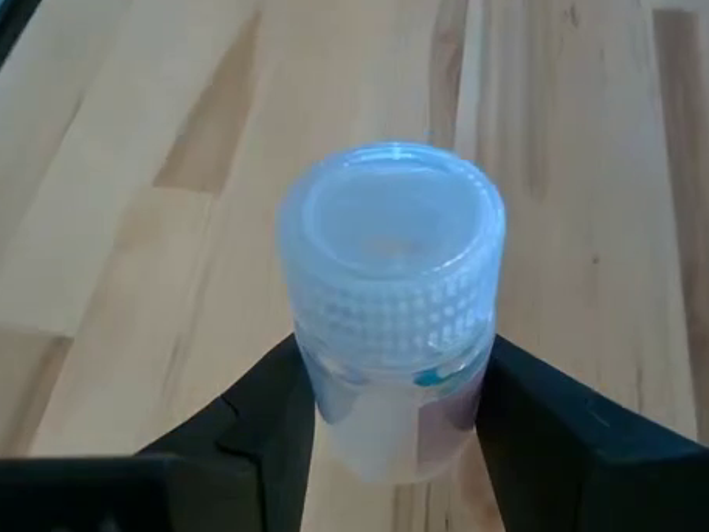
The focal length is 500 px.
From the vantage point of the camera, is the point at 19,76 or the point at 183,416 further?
the point at 19,76

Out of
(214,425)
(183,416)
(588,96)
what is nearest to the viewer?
(214,425)

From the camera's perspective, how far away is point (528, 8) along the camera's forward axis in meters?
0.250

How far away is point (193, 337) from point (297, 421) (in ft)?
0.381

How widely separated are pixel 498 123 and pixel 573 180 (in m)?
0.041

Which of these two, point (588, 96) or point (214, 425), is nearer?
point (214, 425)

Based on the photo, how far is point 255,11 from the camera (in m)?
0.259

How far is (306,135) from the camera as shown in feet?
0.731

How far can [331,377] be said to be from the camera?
79mm

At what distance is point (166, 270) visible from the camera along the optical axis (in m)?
0.197

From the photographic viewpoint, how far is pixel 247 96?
234mm

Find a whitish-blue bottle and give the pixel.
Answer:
(393,310)

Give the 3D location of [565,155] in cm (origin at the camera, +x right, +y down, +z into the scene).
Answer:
(8.9, -4.6, 21.2)

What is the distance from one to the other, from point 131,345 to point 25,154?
4.45 inches

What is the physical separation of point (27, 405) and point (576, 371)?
0.195 m

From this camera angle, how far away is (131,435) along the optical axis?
0.171 meters

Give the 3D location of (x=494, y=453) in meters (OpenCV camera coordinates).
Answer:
(0.024, 0.032, 0.086)

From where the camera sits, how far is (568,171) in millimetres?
209
